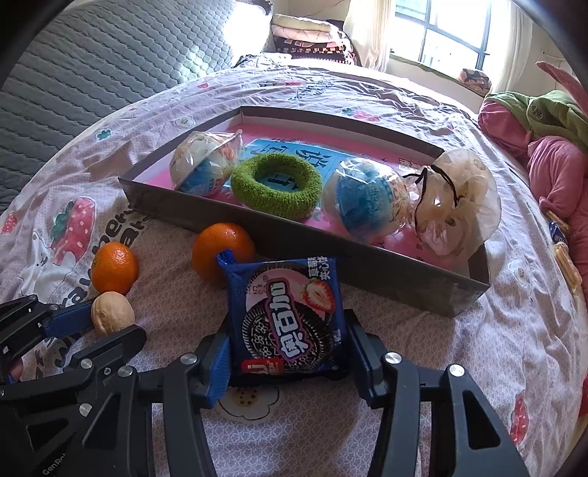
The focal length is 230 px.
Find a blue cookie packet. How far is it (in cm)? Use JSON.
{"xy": [286, 320], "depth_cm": 9.6}
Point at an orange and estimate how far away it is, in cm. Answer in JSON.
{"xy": [219, 237], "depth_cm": 11.8}
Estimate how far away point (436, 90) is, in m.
1.664
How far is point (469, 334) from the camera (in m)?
0.109
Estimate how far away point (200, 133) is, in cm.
15.2
